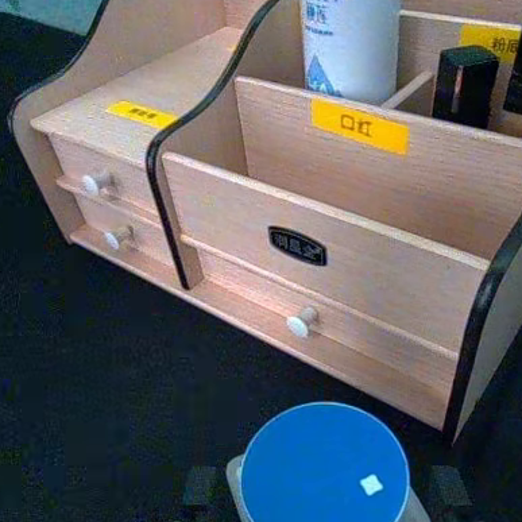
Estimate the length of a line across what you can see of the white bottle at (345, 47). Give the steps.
True span: about 4.2 cm
Edge pixels: (305, 47), (397, 47)
Apparent span = 397 - 305 = 92 px
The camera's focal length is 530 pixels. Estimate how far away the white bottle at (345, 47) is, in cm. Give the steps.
Distance from the camera = focal length * true span / apparent span = 530 * 4.2 / 92 = 24.2 cm
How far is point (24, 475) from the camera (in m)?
0.239
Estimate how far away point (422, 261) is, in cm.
19.1
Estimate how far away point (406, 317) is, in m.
0.216
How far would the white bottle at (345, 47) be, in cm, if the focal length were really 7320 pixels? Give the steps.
Distance from the camera = focal length * true span / apparent span = 7320 * 4.2 / 92 = 334.2 cm
